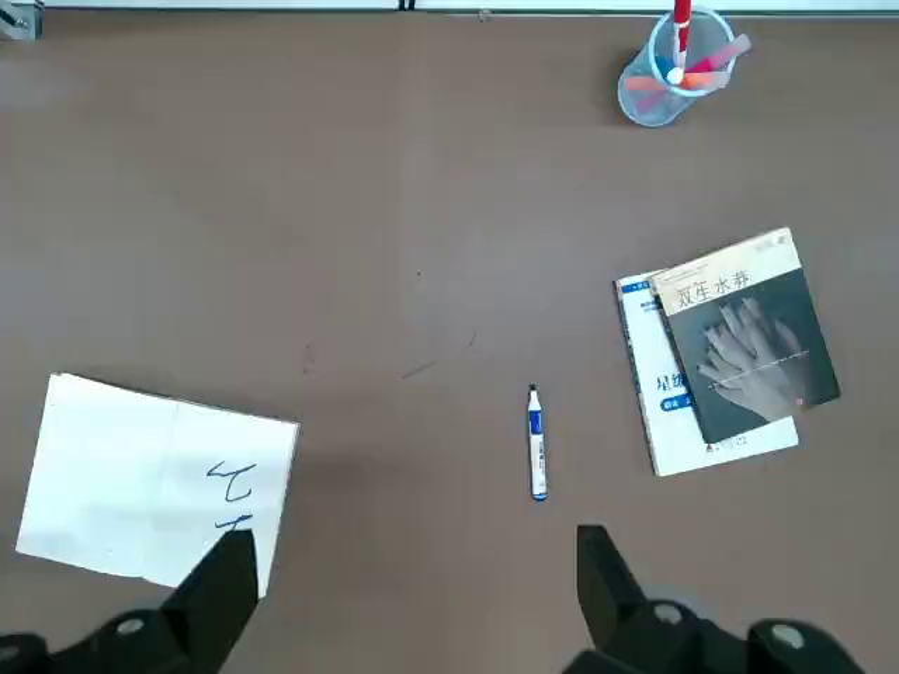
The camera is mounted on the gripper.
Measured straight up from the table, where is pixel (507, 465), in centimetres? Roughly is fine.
0 cm
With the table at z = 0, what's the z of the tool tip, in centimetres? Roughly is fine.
48 cm
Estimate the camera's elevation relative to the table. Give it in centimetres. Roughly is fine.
64 cm
